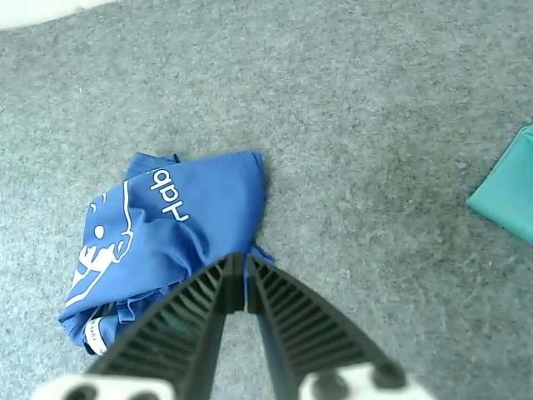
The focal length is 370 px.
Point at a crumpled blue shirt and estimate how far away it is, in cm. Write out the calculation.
Position in the image: (171, 221)
Edge pixels: (73, 278), (264, 175)
Apparent span = √((264 - 73)² + (278 - 175)²) = 217 px
Physical span ≈ 19.1 cm
Depth = focal length × physical span / apparent span = 370 × 19.1 / 217 = 32.6 cm
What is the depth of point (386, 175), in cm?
32.6
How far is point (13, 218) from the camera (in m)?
0.402
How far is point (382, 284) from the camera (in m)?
0.303
